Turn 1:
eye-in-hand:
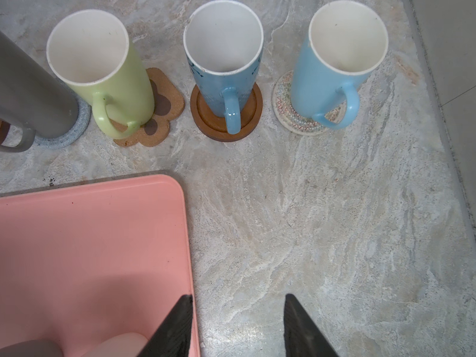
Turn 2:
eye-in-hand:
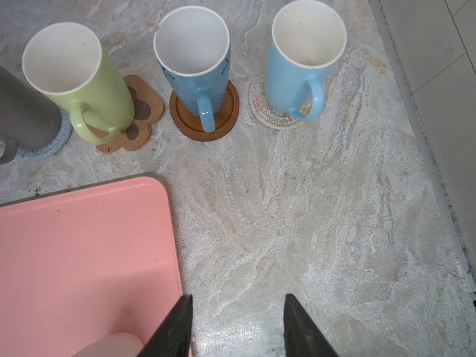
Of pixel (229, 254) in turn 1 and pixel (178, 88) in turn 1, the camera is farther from pixel (178, 88) in turn 1.
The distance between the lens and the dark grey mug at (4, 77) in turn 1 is 8 inches.
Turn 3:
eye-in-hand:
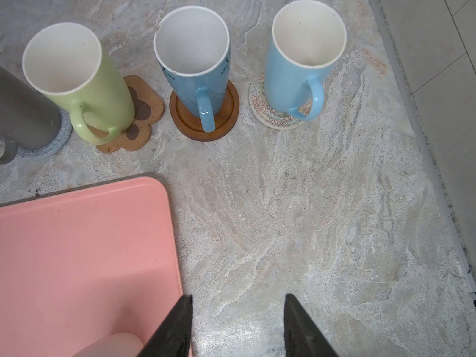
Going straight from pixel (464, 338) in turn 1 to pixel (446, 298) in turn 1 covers 2 inches.
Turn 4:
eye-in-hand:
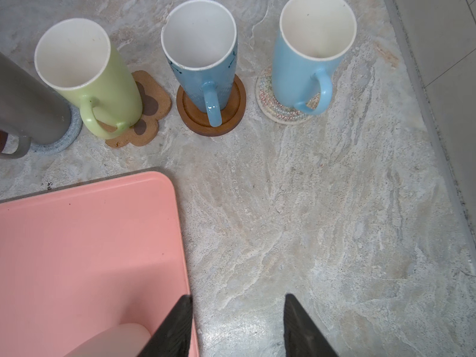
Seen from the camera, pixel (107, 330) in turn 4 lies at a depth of 9 inches.
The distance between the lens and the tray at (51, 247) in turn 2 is 11 inches.
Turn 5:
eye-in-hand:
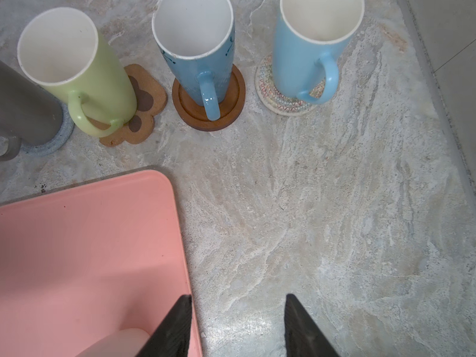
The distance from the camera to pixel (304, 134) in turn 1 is 12 inches.
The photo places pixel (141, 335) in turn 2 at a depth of 10 inches.
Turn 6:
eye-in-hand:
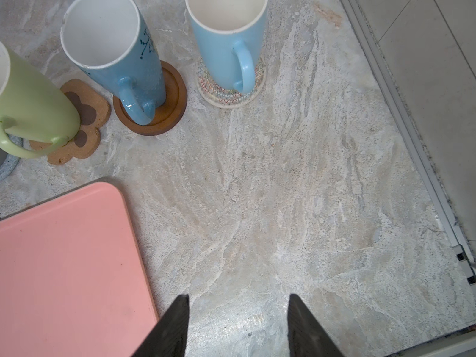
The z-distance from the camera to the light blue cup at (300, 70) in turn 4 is 9 inches.
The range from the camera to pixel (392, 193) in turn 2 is 12 inches.
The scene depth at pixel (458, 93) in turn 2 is 13 inches.
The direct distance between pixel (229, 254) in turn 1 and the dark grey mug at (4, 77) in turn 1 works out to 12 inches.
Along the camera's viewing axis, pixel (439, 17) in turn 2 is 14 inches out.
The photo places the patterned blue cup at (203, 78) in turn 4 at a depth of 9 inches.
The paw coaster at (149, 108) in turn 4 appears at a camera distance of 13 inches.
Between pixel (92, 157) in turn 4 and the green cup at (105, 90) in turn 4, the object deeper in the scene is pixel (92, 157) in turn 4.
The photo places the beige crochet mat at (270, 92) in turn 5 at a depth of 12 inches.
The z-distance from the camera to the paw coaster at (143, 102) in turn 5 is 12 inches.
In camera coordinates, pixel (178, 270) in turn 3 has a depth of 10 inches.
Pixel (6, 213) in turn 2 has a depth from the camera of 11 inches.
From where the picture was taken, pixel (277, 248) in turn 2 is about 11 inches away.
